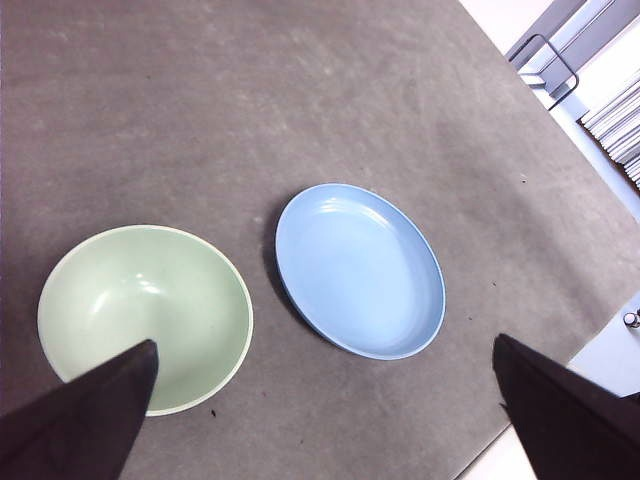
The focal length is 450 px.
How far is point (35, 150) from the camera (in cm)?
38.5
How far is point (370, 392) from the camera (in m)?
0.417
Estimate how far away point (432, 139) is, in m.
0.696
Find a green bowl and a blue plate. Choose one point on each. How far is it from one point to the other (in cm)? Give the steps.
Green bowl: pixel (134, 284), depth ≈ 35.2 cm
Blue plate: pixel (361, 274), depth ≈ 47.7 cm
Difference across the image ≈ 18.5 cm
Depth difference = 47.7 − 35.2 = 12.5 cm
Total distance = √(difference across the image² + depth difference²) = √(18.5² + 12.5²) = 22.3 cm
